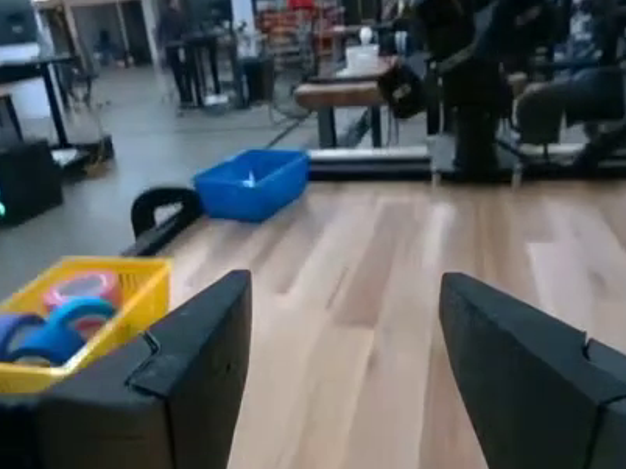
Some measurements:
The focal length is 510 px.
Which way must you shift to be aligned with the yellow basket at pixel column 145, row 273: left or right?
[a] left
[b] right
a
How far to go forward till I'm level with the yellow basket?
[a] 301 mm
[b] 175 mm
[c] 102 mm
a
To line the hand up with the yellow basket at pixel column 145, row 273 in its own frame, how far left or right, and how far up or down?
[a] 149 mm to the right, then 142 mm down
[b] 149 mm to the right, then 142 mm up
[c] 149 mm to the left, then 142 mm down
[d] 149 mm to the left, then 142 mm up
c
